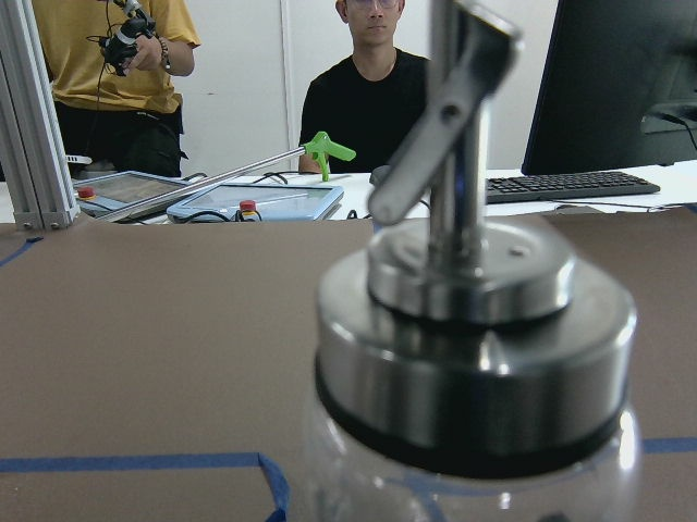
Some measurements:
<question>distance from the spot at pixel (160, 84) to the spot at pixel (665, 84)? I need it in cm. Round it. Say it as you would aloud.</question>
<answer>one hundred forty-seven centimetres</answer>
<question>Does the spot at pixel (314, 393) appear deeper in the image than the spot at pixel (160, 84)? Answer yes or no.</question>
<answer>no</answer>
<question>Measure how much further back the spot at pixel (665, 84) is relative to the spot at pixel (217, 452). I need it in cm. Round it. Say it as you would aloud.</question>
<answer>forty-two centimetres</answer>
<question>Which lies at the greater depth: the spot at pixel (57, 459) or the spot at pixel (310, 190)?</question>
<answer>the spot at pixel (310, 190)</answer>
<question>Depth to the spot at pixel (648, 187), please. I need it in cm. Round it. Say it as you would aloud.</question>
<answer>one hundred seven centimetres</answer>
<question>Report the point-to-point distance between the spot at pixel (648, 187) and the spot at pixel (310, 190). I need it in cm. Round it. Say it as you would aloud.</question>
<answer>seventy-one centimetres</answer>
